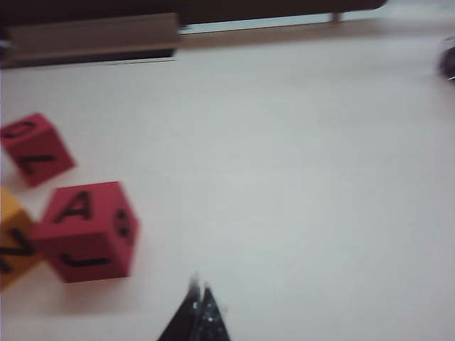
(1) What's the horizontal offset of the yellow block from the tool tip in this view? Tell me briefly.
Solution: Roughly 15.4 cm to the left for the yellow block.
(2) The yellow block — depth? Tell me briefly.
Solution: Somewhere near 24.6 cm.
